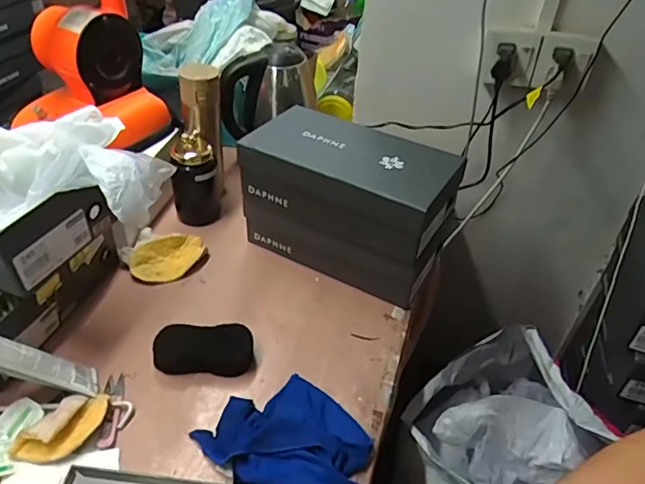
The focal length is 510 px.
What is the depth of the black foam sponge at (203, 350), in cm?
67.6
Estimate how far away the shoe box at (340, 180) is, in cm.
75.8
